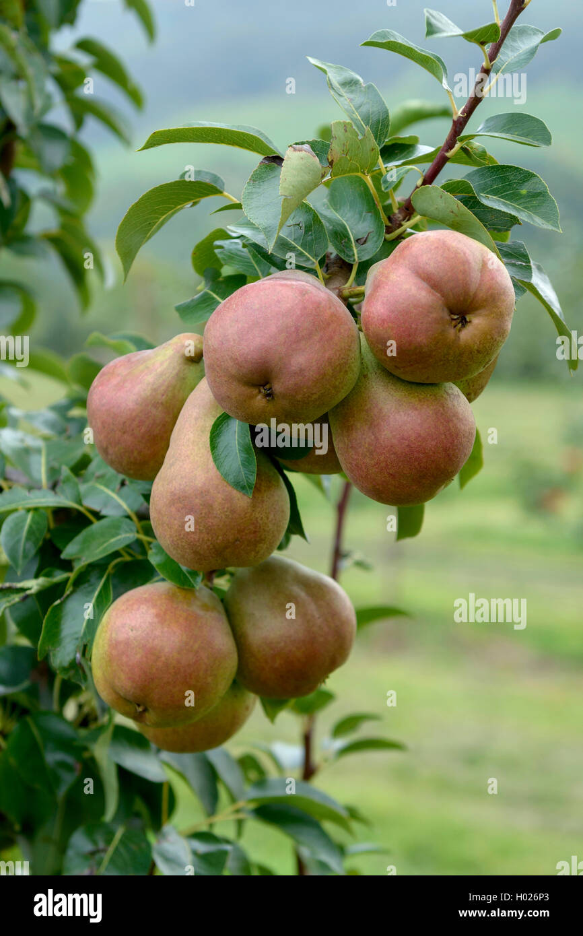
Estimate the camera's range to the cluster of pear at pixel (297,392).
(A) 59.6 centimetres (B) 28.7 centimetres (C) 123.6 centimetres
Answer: A
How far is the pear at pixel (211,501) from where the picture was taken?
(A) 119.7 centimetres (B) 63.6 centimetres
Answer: B
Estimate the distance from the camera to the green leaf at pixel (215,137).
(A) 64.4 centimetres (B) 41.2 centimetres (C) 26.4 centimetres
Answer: A
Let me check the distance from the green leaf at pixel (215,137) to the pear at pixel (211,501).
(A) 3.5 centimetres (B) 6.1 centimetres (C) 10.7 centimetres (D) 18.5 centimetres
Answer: D
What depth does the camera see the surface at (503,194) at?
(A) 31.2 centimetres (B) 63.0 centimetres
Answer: B
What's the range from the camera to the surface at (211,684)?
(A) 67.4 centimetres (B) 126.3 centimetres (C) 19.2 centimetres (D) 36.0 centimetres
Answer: A
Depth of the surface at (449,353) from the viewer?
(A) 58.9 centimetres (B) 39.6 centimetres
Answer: A
